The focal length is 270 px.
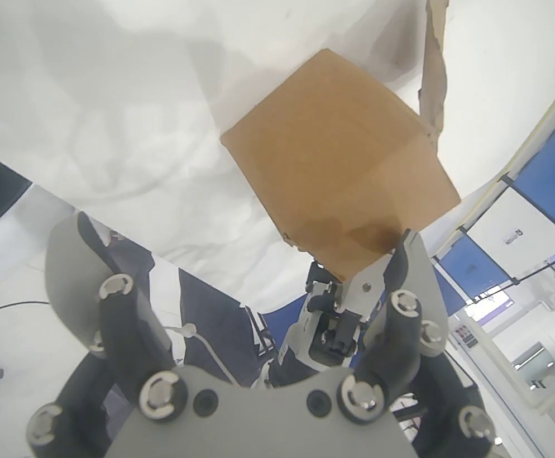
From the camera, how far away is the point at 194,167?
6.74 inches

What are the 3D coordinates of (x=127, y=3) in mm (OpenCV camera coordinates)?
(-58, -87, 92)

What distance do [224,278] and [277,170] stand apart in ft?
0.702

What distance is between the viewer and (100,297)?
79 mm

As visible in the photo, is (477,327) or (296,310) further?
(477,327)

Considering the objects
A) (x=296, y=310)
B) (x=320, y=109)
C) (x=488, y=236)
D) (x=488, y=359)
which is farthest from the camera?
(x=488, y=359)

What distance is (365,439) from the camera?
2.25 inches

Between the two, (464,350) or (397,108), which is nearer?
(397,108)

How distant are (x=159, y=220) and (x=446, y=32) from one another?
0.839 ft

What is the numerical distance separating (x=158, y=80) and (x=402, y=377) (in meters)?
0.149

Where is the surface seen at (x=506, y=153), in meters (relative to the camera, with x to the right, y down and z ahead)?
(0.424, -0.139, 0.484)

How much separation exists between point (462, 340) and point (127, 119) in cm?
648.7

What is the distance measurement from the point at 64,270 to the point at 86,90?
0.080 metres

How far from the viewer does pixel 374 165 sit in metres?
0.125

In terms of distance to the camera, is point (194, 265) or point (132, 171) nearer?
point (132, 171)

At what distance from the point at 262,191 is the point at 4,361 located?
2101 mm

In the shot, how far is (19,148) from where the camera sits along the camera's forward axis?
0.112m

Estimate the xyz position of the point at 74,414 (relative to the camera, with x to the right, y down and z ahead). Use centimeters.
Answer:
(-5.6, 5.2, 6.9)

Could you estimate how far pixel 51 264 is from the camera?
0.270ft

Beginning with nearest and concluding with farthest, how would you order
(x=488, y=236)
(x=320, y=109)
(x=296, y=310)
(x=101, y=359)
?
(x=101, y=359)
(x=320, y=109)
(x=296, y=310)
(x=488, y=236)

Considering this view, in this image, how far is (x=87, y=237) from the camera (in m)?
0.092

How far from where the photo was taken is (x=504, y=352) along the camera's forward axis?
4.972 metres

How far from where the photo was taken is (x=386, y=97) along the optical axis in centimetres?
12.6
